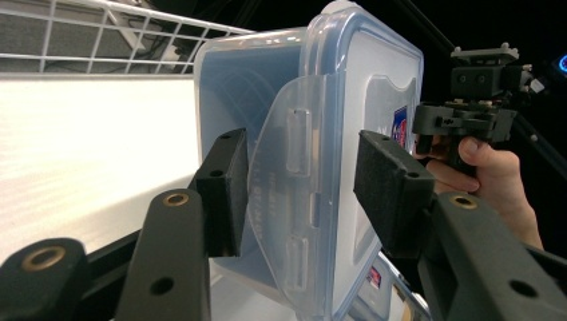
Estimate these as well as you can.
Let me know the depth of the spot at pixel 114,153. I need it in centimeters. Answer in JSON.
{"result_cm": 38.7}
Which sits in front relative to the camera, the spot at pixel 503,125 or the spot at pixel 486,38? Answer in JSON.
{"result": "spot at pixel 503,125"}
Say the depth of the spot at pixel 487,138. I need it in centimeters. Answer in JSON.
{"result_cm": 25.0}
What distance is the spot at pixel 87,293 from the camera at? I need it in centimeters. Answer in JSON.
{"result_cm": 6.0}
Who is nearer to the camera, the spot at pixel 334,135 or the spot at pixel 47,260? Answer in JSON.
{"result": "spot at pixel 47,260"}
